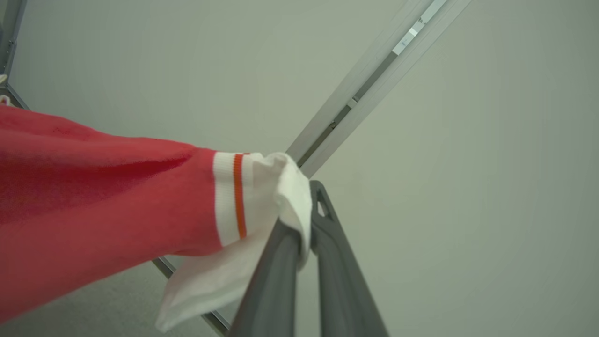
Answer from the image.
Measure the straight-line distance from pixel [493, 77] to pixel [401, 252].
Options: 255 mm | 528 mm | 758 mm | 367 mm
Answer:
367 mm
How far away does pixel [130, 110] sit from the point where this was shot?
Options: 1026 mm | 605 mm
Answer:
605 mm
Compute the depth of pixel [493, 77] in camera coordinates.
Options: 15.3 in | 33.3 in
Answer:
15.3 in
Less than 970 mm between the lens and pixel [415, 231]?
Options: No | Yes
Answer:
Yes
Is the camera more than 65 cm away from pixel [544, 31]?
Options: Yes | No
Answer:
No
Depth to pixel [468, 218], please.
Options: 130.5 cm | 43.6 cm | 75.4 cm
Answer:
43.6 cm
